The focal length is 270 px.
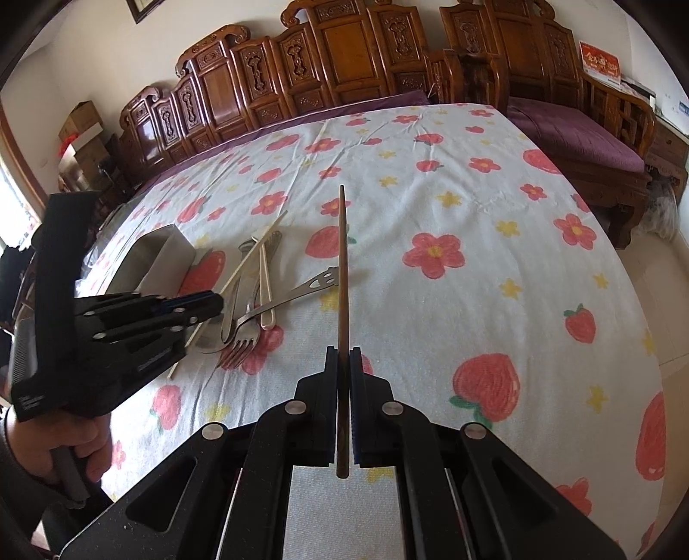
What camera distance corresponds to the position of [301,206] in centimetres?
32.5

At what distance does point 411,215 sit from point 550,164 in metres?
0.255

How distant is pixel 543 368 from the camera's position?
0.141 metres

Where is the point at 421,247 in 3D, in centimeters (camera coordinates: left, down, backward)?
(-7.2, -4.0, -23.3)

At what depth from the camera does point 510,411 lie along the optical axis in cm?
13.4

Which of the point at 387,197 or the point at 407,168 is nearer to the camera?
the point at 387,197

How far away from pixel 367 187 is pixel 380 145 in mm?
130

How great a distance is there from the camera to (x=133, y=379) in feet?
0.302

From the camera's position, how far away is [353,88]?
3.090 ft

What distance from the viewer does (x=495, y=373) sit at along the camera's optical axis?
0.152m

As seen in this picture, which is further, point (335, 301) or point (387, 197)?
point (387, 197)

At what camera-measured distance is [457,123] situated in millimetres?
390

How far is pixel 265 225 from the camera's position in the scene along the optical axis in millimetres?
321

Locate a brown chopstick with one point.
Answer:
(342, 259)

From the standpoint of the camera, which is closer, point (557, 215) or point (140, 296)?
point (140, 296)

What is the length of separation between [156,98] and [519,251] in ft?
6.429

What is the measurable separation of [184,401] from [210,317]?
0.306 ft

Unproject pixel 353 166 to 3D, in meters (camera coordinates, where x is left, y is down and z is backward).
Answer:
(-0.015, -0.179, -0.356)
